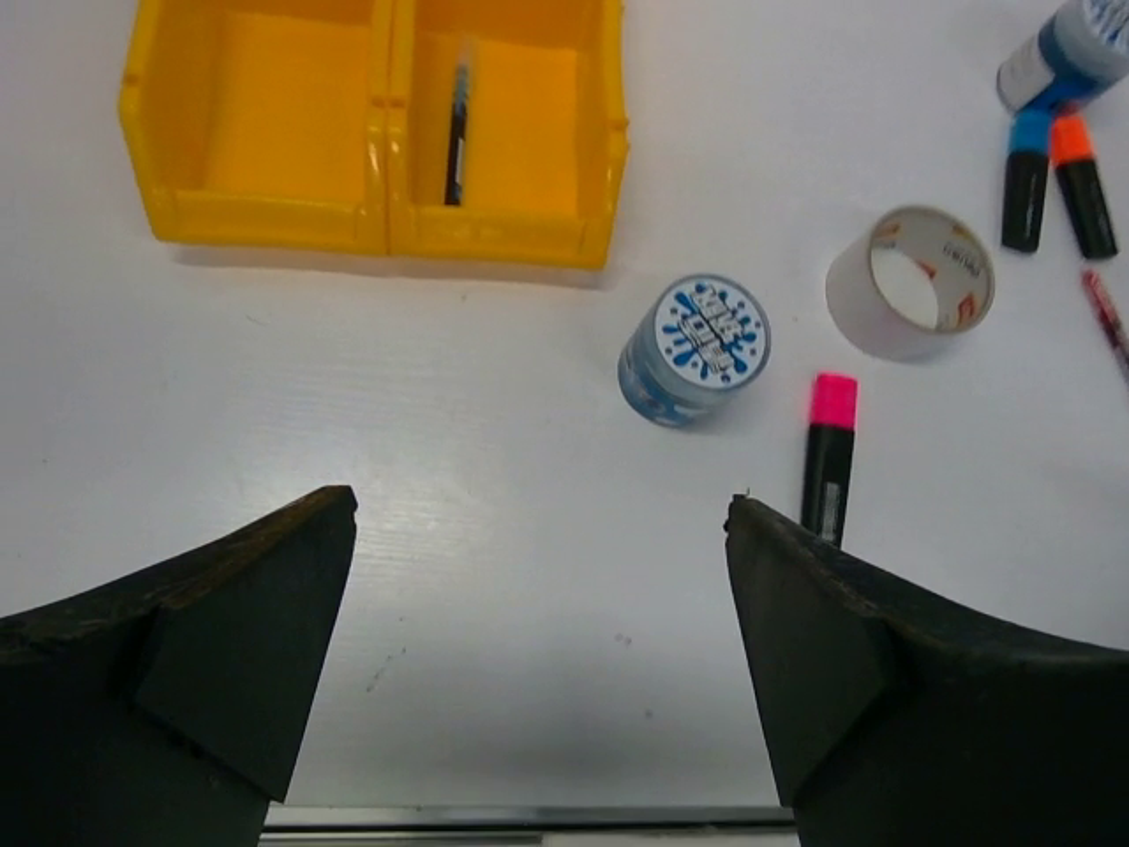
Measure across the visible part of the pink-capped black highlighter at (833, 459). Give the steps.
Actual size ≈ 2.7 cm
Edges: (806, 457), (851, 461)
Apparent size = √((851 − 806)² + (461 − 457)²) = 45 px
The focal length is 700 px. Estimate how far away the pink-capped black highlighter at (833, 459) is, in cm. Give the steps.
Depth = focal length × actual size / apparent size = 700 × 2.7 / 45 = 42.0 cm
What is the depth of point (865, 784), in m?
0.078
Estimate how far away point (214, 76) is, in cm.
39.8
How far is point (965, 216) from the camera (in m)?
0.475
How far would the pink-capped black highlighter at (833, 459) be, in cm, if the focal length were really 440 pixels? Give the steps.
Depth = focal length × actual size / apparent size = 440 × 2.7 / 45 = 26.4 cm
